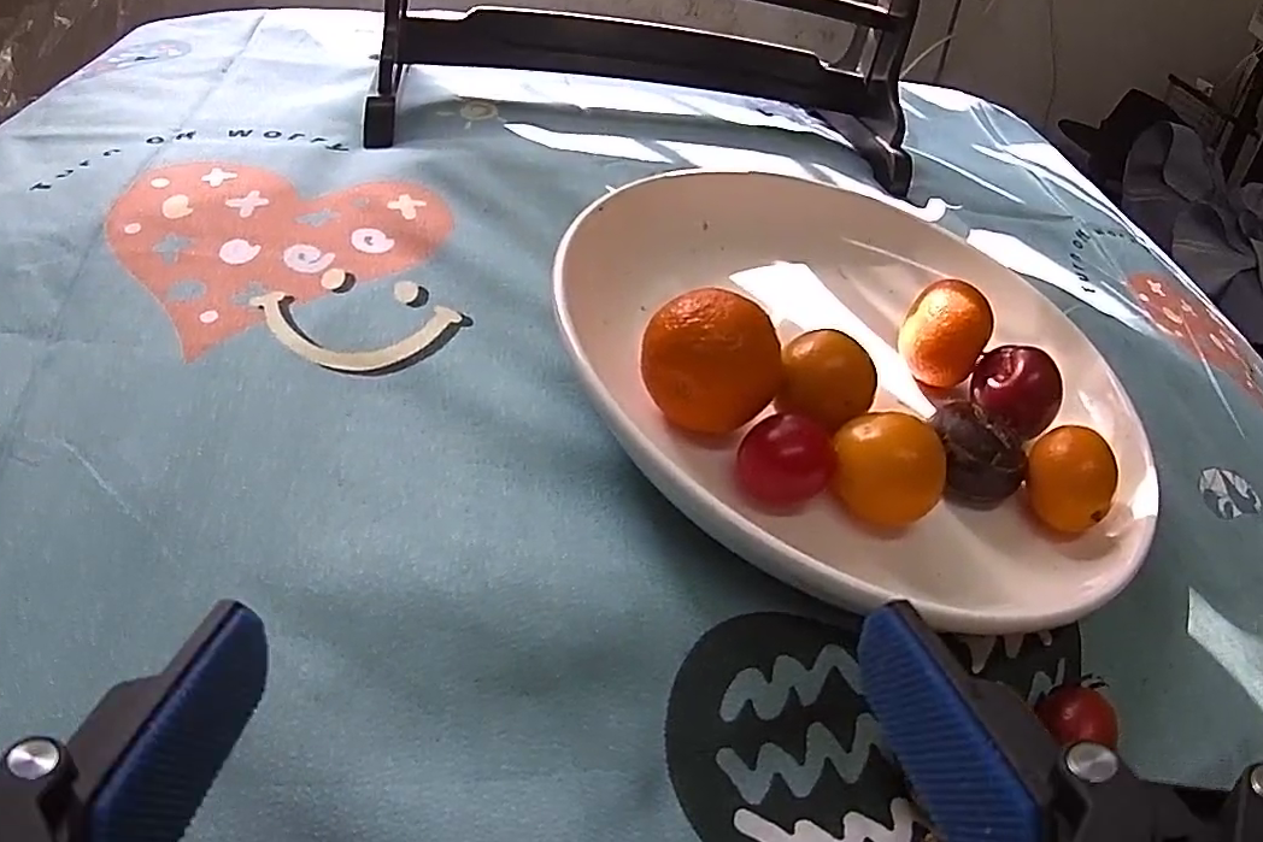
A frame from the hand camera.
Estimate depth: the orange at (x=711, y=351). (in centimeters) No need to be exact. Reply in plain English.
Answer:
Seen from the camera, the orange at (x=711, y=351) lies at a depth of 22 cm.
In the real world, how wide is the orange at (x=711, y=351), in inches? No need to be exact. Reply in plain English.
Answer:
Measured across, the orange at (x=711, y=351) comes to 2 in.
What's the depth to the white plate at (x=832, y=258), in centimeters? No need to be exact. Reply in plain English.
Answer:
The depth of the white plate at (x=832, y=258) is 34 cm.
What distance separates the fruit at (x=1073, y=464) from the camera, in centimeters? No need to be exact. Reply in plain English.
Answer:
The distance from the camera to the fruit at (x=1073, y=464) is 21 cm.
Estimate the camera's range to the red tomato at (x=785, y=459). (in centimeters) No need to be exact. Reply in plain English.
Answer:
The distance between the lens and the red tomato at (x=785, y=459) is 21 cm.
